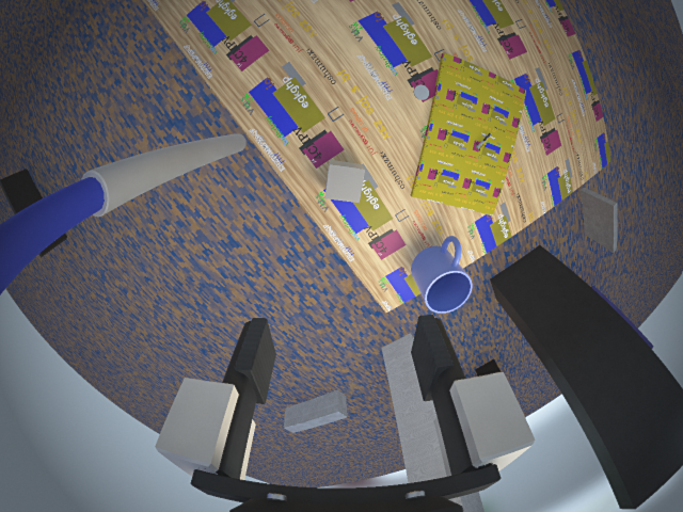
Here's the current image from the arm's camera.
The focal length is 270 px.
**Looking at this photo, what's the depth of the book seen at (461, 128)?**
0.327 meters

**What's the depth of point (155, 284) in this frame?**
1.454 meters

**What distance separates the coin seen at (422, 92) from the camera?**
0.309 meters

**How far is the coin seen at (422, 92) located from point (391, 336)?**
1.627 meters

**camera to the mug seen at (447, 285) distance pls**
0.437 meters

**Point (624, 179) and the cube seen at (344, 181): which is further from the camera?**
Point (624, 179)

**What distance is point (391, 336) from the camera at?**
1.723 meters

